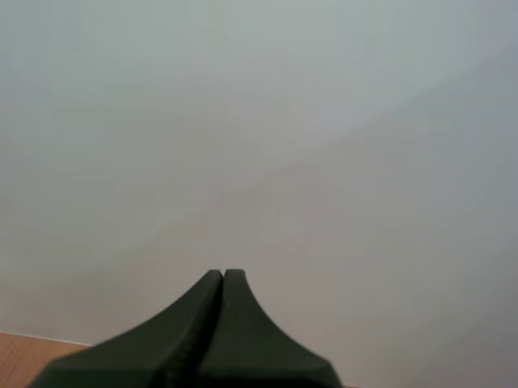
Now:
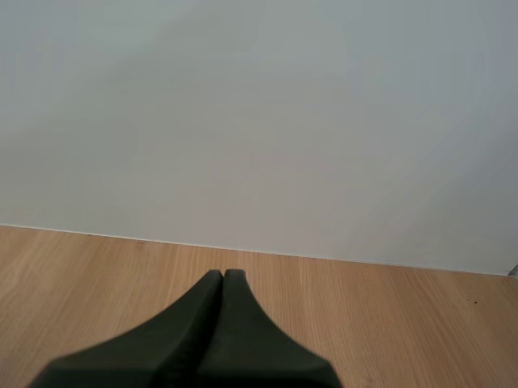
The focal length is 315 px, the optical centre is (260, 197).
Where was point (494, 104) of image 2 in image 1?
[493, 263]
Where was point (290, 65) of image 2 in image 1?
[310, 232]
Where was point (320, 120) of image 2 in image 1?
[337, 272]
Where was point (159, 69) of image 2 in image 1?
[203, 233]
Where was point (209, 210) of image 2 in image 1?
hidden
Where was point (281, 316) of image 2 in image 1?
out of view
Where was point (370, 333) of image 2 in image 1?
out of view
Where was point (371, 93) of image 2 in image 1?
[381, 253]
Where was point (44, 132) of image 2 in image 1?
[104, 273]
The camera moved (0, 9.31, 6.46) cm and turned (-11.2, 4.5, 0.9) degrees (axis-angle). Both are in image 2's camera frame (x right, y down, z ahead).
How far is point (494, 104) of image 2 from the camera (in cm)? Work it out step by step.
In image 1: (493, 263)
Lens distortion: small
Corrected for the turn = (493, 263) rotated by (11.2, -4.5, -0.9) degrees = (453, 196)
Disparity in y = 196 - 104 = 92 px
Pixels from centre = 196 - 197 = -1 px
Depth = (focal length * move down - pixels from centre * move ahead) / disparity = (315 * 9.31 - (-1) * 6.46) / 92 = (2932.65 - (-6.46)) / 92 = 2939.11 / 92 = 31.9 cm
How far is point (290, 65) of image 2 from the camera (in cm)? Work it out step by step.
In image 1: (310, 232)
Lens distortion: small
Corrected for the turn = (310, 232) rotated by (11.2, -4.5, -0.9) degrees = (285, 170)
Disparity in y = 170 - 65 = 105 px
Pixels from centre = 170 - 197 = -27 px
Depth = (focal length * move down - pixels from centre * move ahead) / disparity = (315 * 9.31 - (-27) * 6.46) / 105 = (2932.65 - (-174.42)) / 105 = 3107.07 / 105 = 29.6 cm
